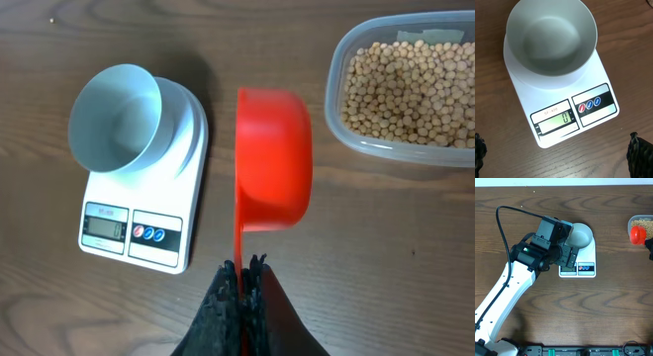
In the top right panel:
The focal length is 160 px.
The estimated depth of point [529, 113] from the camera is 253 mm.
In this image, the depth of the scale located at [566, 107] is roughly 264 mm.
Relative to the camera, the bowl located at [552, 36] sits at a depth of 254 mm.
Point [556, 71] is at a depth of 237 mm.
